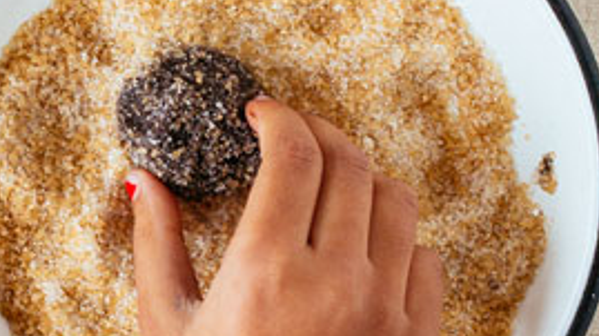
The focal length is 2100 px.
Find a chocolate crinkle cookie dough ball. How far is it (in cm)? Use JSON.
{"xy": [192, 121], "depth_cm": 51.7}
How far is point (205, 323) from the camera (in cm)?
49.9
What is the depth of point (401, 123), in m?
0.55
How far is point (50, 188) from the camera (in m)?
0.55
